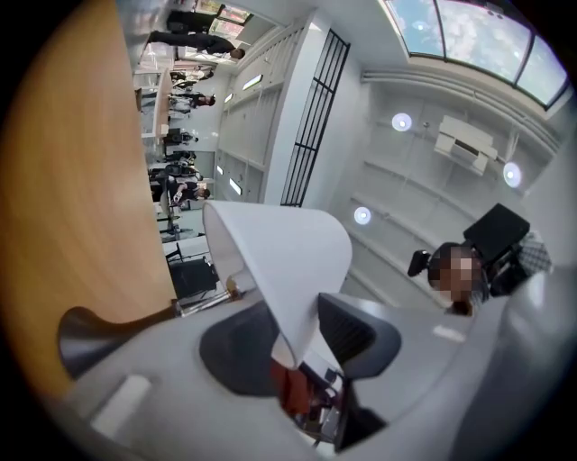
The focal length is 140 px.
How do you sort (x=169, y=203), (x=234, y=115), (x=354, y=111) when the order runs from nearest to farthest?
1. (x=169, y=203)
2. (x=354, y=111)
3. (x=234, y=115)

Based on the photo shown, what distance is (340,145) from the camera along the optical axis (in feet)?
11.668

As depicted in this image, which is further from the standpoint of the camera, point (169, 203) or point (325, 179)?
point (325, 179)

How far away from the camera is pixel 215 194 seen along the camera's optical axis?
6.718 meters

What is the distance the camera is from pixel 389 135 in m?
3.548

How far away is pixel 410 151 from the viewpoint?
323.1 cm

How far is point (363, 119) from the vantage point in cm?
339.3

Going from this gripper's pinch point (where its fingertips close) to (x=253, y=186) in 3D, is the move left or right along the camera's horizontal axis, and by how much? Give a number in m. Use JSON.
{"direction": "left", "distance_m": 1.106}

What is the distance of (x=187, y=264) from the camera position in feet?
5.457

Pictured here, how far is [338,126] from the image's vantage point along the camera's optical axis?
311.1 centimetres

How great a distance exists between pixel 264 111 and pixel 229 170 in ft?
8.928

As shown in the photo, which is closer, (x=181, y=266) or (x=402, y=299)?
(x=181, y=266)

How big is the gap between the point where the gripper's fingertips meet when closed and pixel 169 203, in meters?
2.710

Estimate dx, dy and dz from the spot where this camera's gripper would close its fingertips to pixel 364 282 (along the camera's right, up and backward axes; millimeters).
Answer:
(2732, -2058, -4685)

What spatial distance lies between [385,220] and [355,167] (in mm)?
2233

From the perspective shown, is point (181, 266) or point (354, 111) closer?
point (181, 266)

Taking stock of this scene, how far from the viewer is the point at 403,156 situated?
135.87 inches

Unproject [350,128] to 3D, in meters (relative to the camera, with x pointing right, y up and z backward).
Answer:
(1.660, 3.022, -3.363)

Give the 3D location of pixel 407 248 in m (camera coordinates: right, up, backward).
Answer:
(3.938, -0.715, -3.955)

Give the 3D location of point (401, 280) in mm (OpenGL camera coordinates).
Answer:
(3935, -1917, -4074)

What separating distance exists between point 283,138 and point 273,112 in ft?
2.701

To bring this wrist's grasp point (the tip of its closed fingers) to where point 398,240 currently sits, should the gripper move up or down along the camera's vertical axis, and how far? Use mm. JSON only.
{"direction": "down", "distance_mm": 382}

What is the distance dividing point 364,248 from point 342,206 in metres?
1.908

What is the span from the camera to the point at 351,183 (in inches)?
191.82

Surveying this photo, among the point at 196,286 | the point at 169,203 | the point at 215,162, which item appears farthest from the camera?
the point at 215,162

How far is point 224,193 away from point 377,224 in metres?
6.302

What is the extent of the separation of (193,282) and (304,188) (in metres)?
3.162
